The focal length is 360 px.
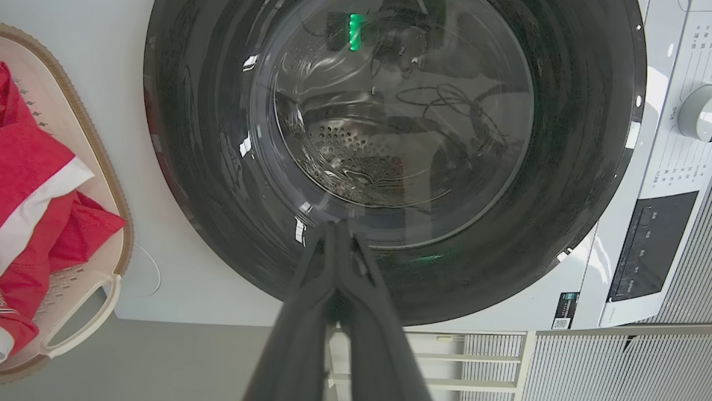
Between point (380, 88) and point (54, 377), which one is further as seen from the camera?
point (54, 377)

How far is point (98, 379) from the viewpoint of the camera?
1.787 ft

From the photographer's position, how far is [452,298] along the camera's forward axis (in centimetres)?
41.8

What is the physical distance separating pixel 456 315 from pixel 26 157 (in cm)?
46.1

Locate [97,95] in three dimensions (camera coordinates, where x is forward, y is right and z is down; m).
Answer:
(0.372, -0.284, -0.115)

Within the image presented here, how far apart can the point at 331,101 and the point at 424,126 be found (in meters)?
0.102

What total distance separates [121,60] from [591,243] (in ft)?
1.793

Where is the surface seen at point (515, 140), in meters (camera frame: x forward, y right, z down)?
(0.355, 0.158, -0.060)

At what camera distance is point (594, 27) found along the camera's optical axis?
267 mm

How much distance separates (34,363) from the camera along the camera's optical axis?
1.041ft

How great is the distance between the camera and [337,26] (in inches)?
13.26

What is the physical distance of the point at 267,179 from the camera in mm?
414

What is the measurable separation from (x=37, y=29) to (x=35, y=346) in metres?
0.318

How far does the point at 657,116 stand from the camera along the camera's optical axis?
335 mm

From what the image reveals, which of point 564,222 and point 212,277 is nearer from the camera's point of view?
point 564,222

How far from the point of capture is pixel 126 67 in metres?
0.353

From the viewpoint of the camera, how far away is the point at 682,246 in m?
0.421

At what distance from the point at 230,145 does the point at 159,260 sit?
225mm

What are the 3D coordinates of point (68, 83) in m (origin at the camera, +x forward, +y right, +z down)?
(0.339, -0.291, -0.117)

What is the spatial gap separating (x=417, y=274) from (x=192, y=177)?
26.8 cm

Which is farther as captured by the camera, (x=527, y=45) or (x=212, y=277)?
(x=212, y=277)
